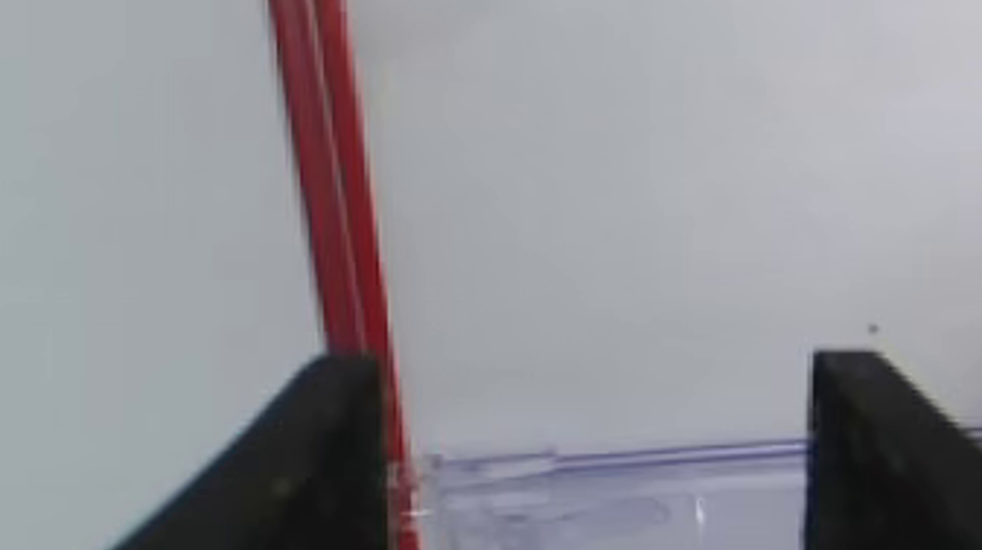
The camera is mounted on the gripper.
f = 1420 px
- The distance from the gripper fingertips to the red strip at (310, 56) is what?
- Estimated at 0.107 metres.
